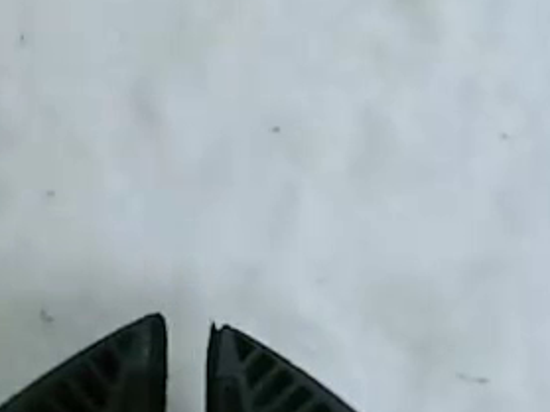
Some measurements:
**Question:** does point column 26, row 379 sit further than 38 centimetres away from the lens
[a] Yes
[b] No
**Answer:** [b] No

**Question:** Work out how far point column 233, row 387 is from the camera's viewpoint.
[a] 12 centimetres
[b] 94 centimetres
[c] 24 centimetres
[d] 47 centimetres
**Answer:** [a] 12 centimetres

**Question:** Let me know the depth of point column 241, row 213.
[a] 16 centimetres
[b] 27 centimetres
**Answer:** [a] 16 centimetres

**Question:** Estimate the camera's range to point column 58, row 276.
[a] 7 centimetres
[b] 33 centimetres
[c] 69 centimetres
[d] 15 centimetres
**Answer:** [d] 15 centimetres

